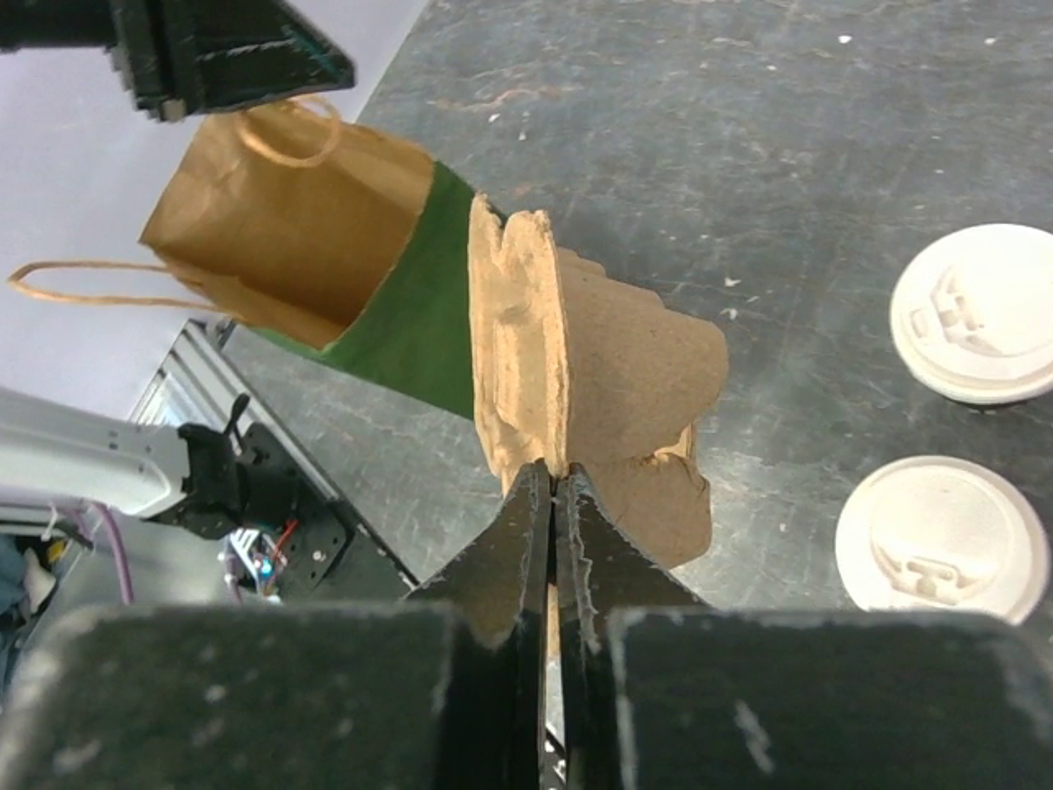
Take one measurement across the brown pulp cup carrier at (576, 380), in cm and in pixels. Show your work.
Real size ≈ 5.8 cm
Opposite edges: (475, 371), (717, 394)
Size in the image = √((717 − 475)² + (394 − 371)²) = 243 px
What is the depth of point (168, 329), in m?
0.872
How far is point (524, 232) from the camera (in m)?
0.152
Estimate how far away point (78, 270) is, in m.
0.765
